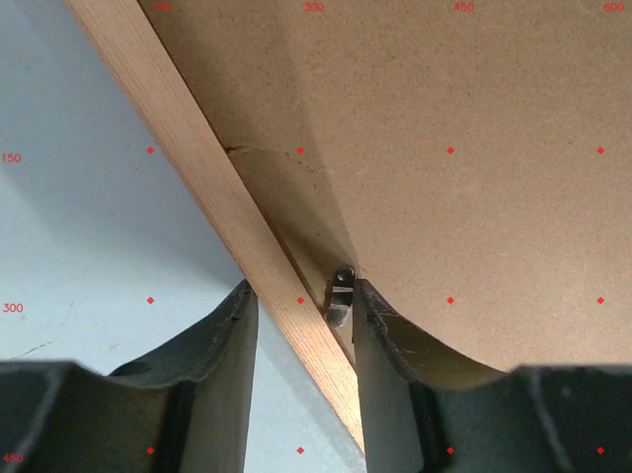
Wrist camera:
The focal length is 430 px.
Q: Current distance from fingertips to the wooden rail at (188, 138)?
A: 6.6 centimetres
